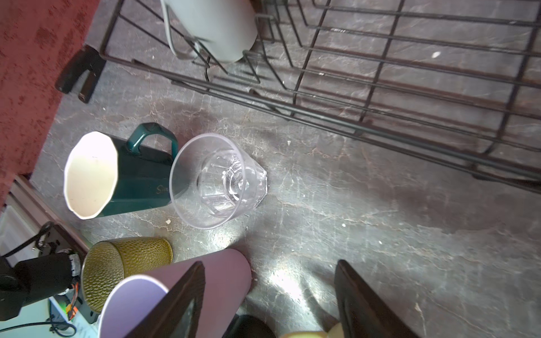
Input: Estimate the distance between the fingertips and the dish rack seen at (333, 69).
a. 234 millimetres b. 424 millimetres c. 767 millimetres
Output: a
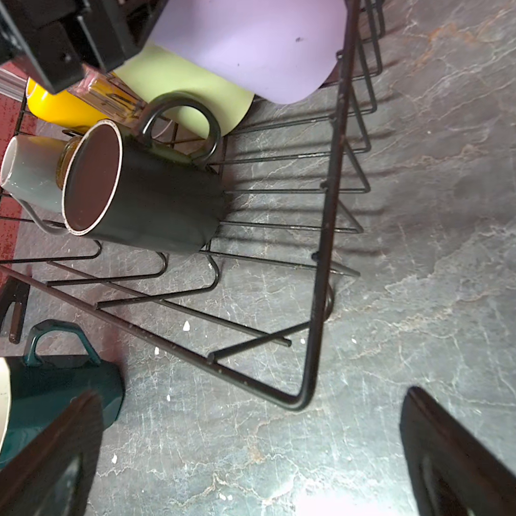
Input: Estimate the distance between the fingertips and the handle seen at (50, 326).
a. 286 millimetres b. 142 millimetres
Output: a
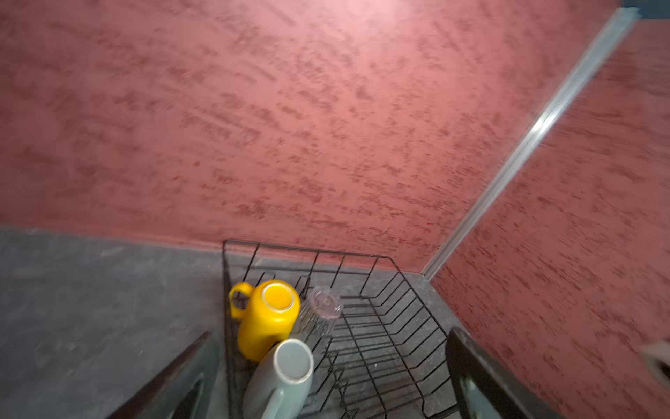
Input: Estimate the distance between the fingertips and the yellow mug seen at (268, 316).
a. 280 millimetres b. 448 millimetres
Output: a
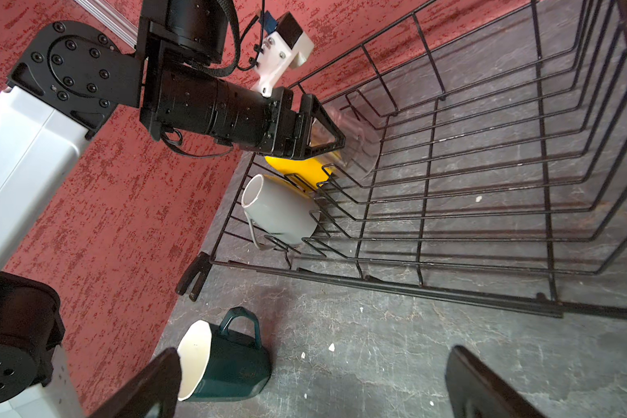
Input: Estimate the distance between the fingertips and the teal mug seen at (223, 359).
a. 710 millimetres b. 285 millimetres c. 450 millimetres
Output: b
